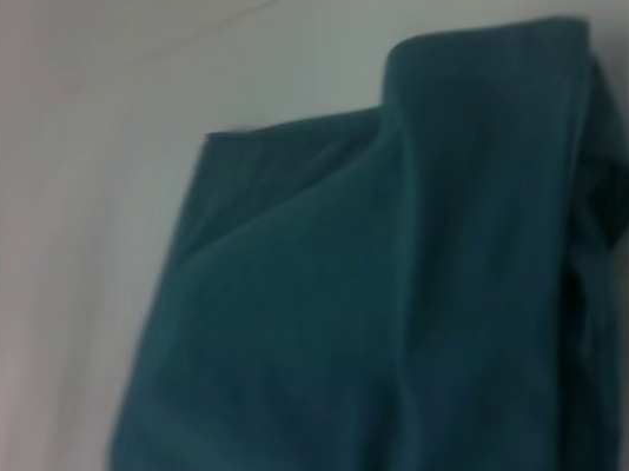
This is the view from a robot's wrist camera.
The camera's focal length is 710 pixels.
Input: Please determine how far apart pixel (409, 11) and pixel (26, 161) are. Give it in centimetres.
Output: 39.1 centimetres
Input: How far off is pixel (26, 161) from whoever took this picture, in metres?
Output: 0.621 metres
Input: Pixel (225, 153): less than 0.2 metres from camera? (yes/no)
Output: No
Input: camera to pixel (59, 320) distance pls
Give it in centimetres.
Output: 51.7 centimetres
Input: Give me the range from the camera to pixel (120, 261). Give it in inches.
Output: 19.1 inches
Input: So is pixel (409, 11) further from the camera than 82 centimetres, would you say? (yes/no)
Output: No
